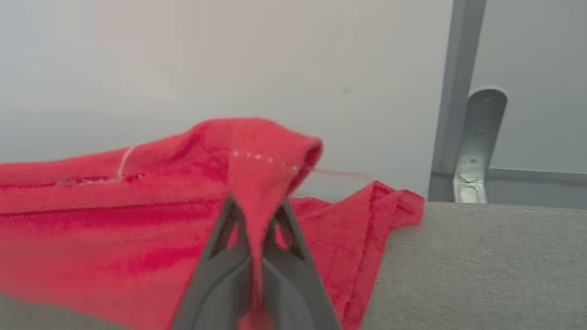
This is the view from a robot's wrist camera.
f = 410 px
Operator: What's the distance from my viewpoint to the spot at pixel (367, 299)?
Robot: 27.5 centimeters
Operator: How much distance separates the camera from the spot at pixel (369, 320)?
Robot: 26.7 centimeters
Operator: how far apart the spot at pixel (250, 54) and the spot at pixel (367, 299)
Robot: 28.2 centimeters
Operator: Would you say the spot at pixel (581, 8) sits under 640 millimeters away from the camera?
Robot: Yep
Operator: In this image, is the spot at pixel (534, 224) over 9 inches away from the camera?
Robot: Yep
